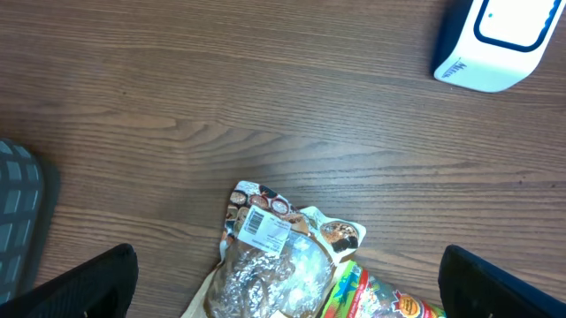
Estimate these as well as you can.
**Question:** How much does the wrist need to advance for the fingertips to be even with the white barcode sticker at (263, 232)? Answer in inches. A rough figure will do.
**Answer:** About 7 in.

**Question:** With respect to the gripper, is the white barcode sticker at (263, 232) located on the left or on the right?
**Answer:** Left, no doubt.

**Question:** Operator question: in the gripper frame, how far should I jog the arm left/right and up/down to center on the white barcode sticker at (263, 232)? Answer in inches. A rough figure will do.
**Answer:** Go 1 in to the left and 5 in down.

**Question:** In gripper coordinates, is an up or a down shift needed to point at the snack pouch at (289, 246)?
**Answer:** In the tool frame, the vertical direction toward the snack pouch at (289, 246) is down.

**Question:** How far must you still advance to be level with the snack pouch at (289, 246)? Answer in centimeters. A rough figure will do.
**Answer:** Around 16 cm to go.

